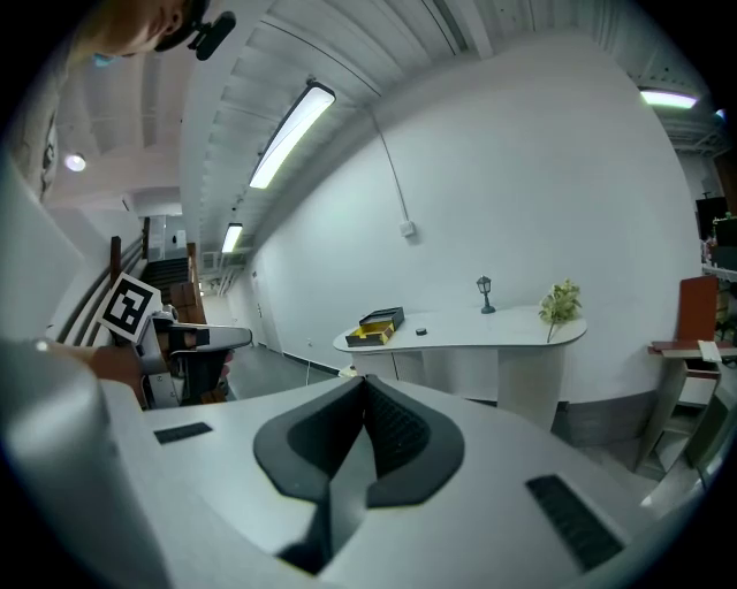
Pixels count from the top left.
i need the depth for the box at pixel <377, 326>
A: 93 centimeters B: 162 centimeters
A
i need the depth for point <386, 176>
A: 71 centimeters B: 117 centimeters C: 191 centimeters
B
i need the depth for point <280, 376>
A: 74 centimeters B: 215 centimeters C: 126 centimeters
B
i need the depth for point <257, 319>
A: 366 centimeters B: 177 centimeters C: 755 centimeters
A
i need the depth for point <317, 196>
A: 293 centimeters B: 169 centimeters
B
i need the depth for point <274, 275>
A: 497 centimeters B: 71 centimeters C: 260 centimeters D: 136 centimeters
C
What distance is there between point <339, 203> and the box at pixel <377, 326>?
A: 120 centimeters B: 75 centimeters
A
Assess if point <339, 203> is at a larger distance from the camera than point <471, 387>.
A: No B: Yes
B
